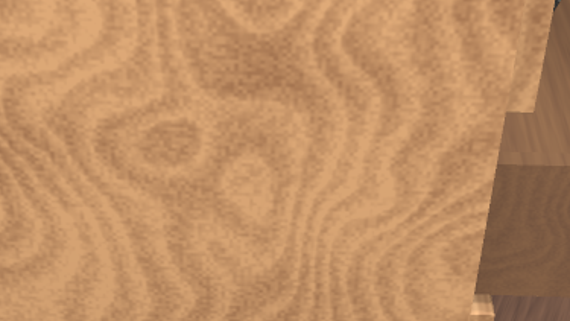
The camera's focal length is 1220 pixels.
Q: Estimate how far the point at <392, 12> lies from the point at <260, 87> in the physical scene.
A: 5.1 centimetres
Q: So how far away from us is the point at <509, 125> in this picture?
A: 57.5 centimetres
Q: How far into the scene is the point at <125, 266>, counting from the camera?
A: 46.2 centimetres
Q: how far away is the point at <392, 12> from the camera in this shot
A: 39.9 centimetres
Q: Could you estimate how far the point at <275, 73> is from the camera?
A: 41.2 centimetres
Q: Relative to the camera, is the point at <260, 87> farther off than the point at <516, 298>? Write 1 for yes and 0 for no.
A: 0
